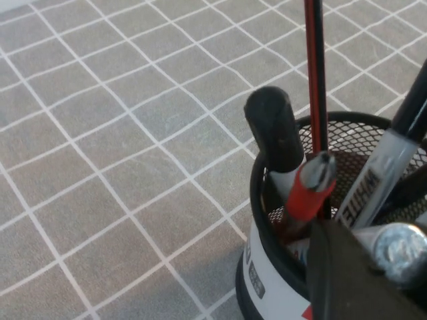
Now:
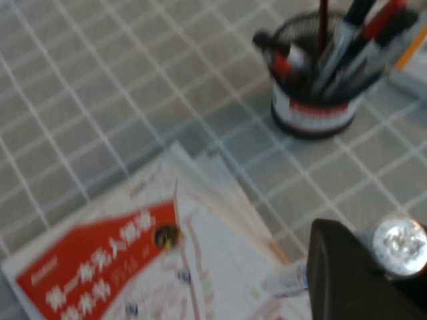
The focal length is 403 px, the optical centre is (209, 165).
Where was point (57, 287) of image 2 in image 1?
out of view
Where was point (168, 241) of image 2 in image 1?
out of view
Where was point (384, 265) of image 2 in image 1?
on the gripper
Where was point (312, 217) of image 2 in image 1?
out of view
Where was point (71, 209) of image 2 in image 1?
out of view
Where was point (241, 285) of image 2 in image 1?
out of view
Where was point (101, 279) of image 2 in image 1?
out of view
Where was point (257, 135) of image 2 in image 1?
out of view
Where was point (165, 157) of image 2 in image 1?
out of view
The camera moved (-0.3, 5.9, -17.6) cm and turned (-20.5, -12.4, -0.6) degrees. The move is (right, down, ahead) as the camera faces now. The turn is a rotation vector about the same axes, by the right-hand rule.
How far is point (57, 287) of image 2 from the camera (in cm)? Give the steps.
Same point in image 1: out of view, so can't triangulate
Depth by eye ≈ 34.8 cm
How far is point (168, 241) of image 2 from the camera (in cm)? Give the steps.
Same point in image 1: out of view, so can't triangulate
Depth by eye ≈ 34.6 cm
